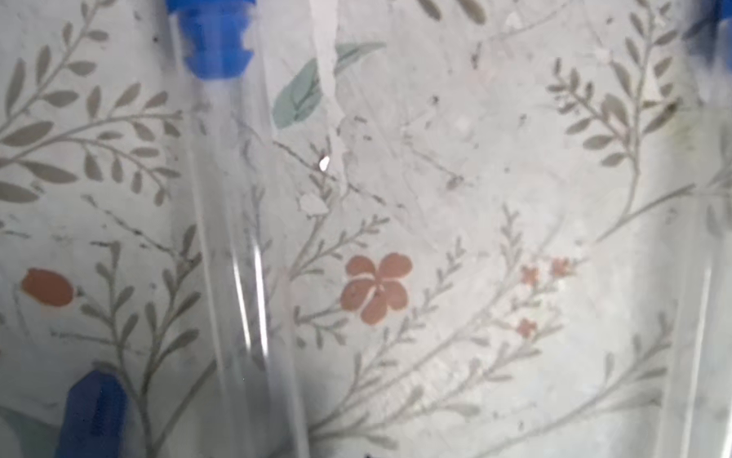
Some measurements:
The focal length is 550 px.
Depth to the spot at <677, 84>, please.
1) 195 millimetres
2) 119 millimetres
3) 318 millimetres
2)
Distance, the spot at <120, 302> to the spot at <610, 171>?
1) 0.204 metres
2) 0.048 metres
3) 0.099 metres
3)
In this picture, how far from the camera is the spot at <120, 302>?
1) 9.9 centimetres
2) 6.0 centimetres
1)
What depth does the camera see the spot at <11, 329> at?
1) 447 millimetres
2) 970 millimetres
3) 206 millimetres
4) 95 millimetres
4)
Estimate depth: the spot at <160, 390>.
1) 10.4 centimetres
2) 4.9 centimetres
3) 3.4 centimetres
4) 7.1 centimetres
1)
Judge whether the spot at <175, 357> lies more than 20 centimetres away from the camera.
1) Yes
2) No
2)
